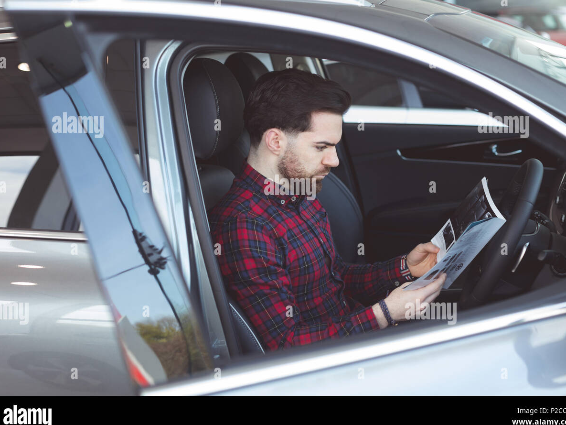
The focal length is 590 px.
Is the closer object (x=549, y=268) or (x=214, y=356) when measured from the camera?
(x=214, y=356)

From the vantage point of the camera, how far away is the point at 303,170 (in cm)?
177

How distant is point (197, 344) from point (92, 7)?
0.61 metres

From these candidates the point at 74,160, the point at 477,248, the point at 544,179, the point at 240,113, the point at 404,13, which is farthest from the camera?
the point at 544,179

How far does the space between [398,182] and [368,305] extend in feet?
4.15

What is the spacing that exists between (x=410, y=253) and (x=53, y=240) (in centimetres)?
114

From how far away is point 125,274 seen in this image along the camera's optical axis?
1049 millimetres

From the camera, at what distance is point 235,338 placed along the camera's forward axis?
1.46m

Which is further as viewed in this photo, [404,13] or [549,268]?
[549,268]

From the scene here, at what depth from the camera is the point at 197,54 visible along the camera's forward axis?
1468 mm

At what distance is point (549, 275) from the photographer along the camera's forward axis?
1608 millimetres

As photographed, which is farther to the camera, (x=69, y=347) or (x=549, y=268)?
(x=549, y=268)

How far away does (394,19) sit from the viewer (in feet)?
3.77

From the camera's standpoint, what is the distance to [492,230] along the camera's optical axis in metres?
1.43

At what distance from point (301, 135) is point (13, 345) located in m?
0.95

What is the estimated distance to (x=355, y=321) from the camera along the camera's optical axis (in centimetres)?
161

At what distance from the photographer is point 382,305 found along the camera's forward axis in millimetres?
1597

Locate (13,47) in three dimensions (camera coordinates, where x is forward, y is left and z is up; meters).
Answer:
(1.42, 0.65, 0.40)

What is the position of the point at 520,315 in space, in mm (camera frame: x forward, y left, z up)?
(1064, -432, -187)

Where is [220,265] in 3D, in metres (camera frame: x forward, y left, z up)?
(1.61, 0.17, -0.14)

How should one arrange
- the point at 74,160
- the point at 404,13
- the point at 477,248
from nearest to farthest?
the point at 74,160, the point at 404,13, the point at 477,248

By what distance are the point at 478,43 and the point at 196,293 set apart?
81 centimetres

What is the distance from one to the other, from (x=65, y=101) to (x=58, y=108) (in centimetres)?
2
